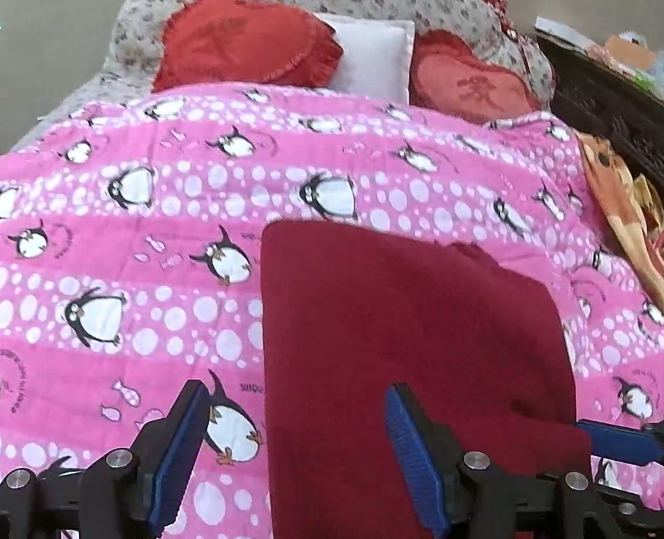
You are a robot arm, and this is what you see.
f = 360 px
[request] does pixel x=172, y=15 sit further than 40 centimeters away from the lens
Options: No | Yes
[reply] Yes
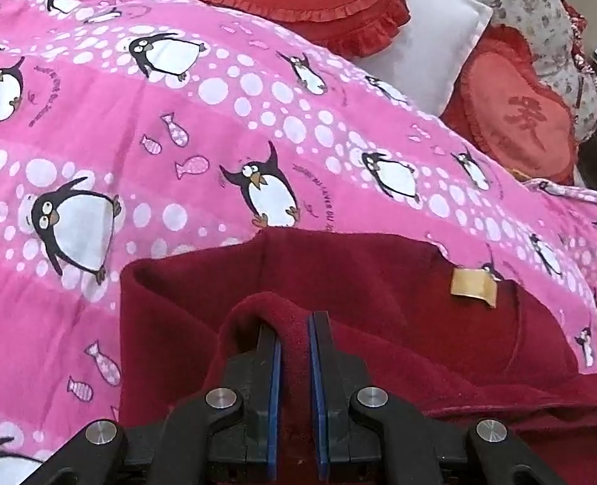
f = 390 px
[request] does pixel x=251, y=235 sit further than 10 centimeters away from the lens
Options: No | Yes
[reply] Yes
